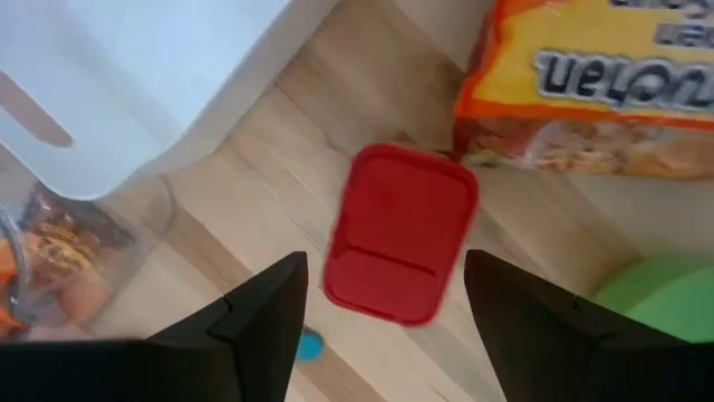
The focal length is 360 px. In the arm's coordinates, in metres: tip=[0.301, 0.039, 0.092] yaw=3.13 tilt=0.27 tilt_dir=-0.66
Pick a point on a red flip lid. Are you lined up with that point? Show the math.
Red flip lid: pixel (409, 197)
Where the gripper would land: (401, 245)
Offset right in the picture: about 0.003 m
Offset up in the picture: about 0.018 m
Picture right, in the arm's axes = (cos(yaw), sin(yaw)) = (cos(3.13), sin(3.13)) = (-1.000, 0.012)
Picture up, in the arm's axes = (-sin(yaw), cos(yaw)) = (-0.012, -1.000)
Move = offset right * picture right + offset up * picture up = 0.003 * (-1.000, 0.012) + 0.018 * (-0.012, -1.000) = (-0.003, -0.018) m
Goal = tip + move = (0.301, 0.039) + (-0.003, -0.018) = (0.298, 0.021) m
Distance to move = sqrt((-0.003)^2 + (-0.018)^2) = 0.018 m
Lined up (within 0.02 m)? 0.018 < 0.02, so yes
